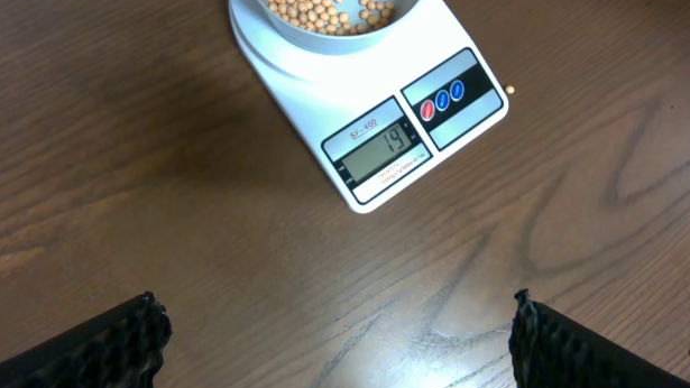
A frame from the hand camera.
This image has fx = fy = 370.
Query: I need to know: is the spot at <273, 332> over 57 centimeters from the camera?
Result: No.
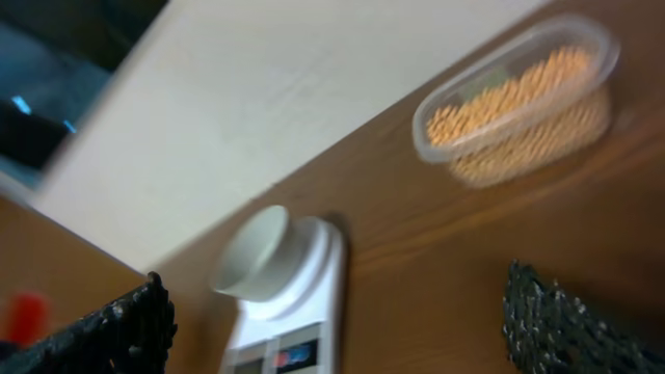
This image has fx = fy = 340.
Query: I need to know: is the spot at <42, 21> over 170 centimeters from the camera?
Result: No.
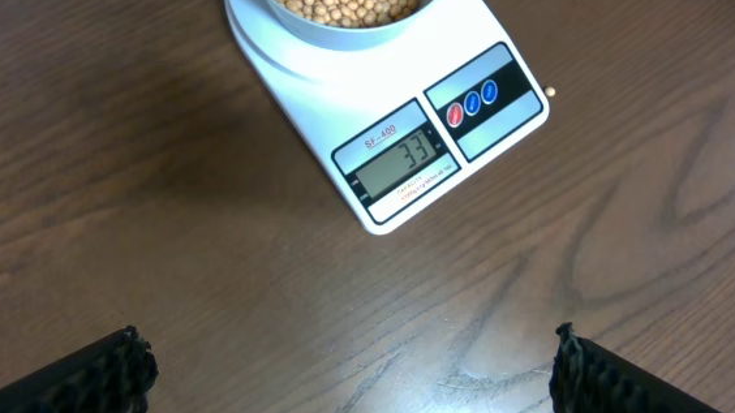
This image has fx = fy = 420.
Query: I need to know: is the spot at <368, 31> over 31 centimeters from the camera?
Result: No.
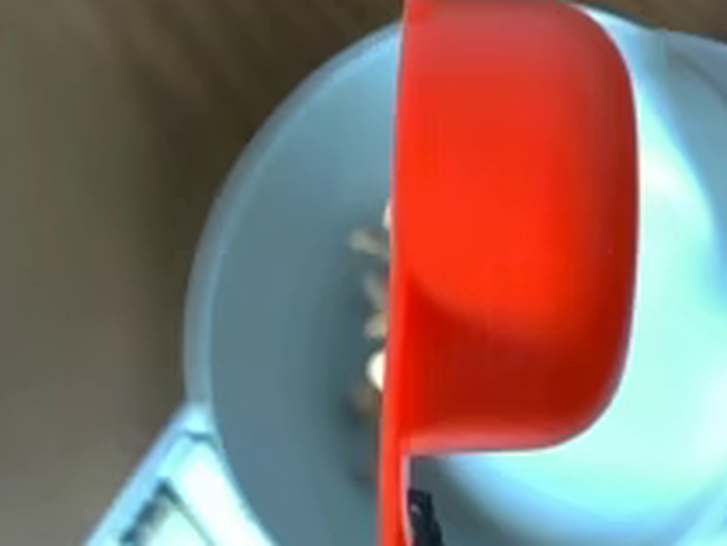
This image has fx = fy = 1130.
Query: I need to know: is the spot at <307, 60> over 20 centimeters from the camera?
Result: Yes.
